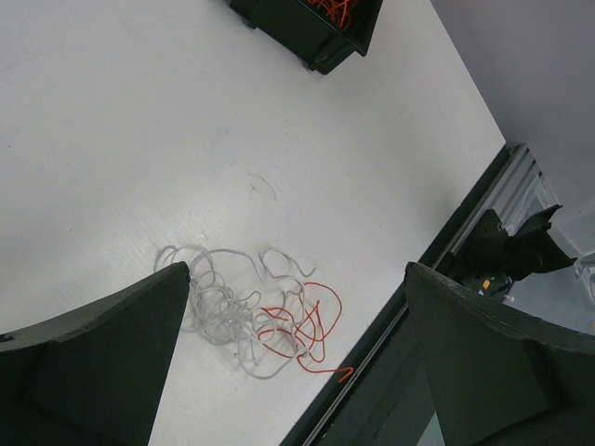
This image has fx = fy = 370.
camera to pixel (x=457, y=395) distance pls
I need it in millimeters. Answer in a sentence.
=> Pixel (x=457, y=395) appears at a camera distance of 100 mm.
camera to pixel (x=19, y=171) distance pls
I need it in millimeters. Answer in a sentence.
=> Pixel (x=19, y=171) appears at a camera distance of 304 mm.
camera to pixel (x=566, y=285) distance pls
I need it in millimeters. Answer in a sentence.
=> Pixel (x=566, y=285) appears at a camera distance of 748 mm.
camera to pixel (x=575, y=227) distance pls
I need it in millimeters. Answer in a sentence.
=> Pixel (x=575, y=227) appears at a camera distance of 435 mm.
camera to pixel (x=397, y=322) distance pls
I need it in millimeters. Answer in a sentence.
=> Pixel (x=397, y=322) appears at a camera distance of 504 mm.
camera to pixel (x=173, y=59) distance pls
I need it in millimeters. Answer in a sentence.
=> Pixel (x=173, y=59) appears at a camera distance of 385 mm.
